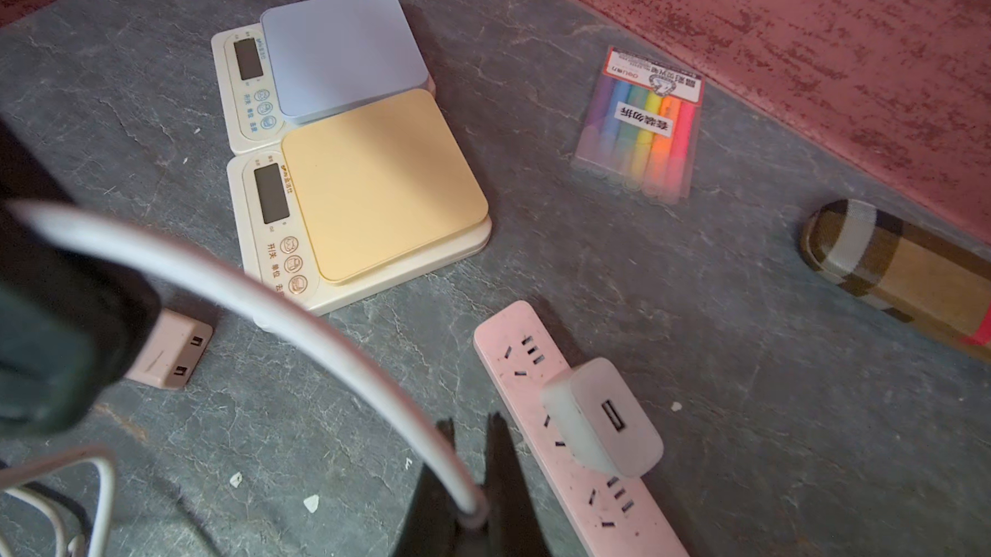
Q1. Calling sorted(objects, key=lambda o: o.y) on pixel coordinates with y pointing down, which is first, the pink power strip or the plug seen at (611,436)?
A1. The plug.

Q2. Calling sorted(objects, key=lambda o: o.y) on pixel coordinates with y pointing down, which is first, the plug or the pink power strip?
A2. The plug.

